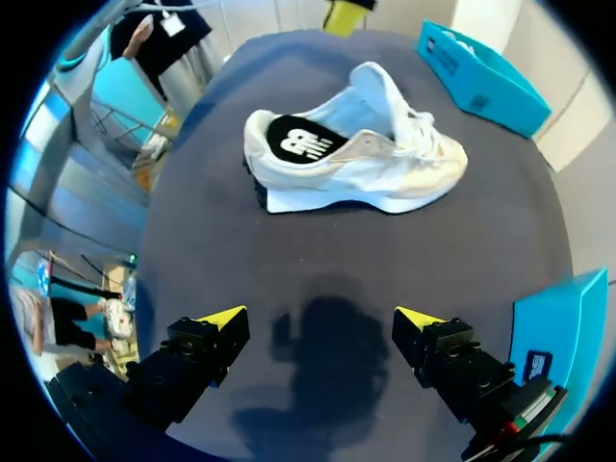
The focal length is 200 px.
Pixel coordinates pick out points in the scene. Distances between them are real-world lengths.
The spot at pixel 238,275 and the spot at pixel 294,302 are eighty millimetres apart.
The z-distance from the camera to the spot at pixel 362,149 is one hundred sixty-five millimetres.
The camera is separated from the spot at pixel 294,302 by two hundred twenty-nine millimetres.
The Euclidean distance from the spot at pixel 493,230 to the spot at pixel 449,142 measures one hundred fifty-five millimetres.
